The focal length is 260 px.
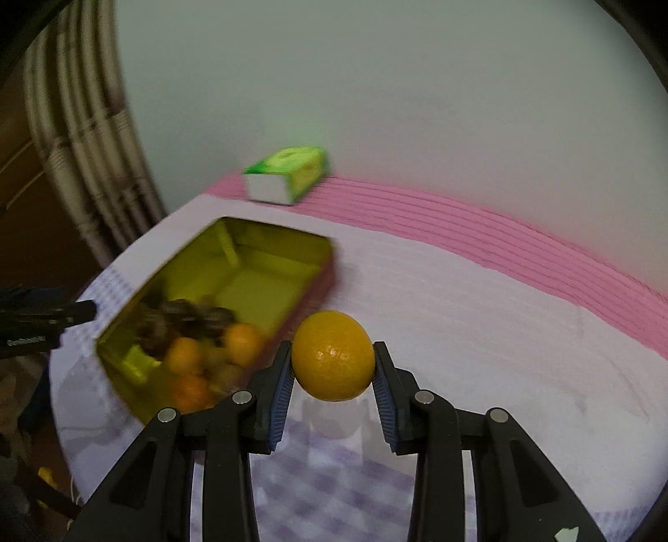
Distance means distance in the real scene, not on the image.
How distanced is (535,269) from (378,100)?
1.128 feet

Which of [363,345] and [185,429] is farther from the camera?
[363,345]

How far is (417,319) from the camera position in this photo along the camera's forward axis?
23.6 centimetres

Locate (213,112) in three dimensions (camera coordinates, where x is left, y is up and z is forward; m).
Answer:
(0.296, 0.427, 0.489)

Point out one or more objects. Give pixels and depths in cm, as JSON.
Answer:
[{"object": "tin", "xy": [234, 267], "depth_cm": 30.9}, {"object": "yellow-orange fruit", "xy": [333, 361], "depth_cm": 9.5}]

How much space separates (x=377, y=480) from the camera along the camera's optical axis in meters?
0.140

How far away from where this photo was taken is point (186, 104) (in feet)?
1.651

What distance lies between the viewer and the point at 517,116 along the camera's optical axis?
0.233 metres

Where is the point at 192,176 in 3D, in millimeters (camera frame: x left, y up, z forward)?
(468, 358, 716)

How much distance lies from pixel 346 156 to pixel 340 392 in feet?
1.439

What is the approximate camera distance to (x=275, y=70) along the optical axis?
35.6cm

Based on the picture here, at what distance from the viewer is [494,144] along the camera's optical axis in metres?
0.284

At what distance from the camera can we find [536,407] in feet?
0.503

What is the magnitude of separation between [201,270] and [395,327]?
249mm

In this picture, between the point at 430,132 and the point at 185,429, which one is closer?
the point at 185,429

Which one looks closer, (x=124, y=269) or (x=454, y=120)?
(x=454, y=120)

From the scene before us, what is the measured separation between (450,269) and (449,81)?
0.904ft

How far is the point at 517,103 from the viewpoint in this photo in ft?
0.718
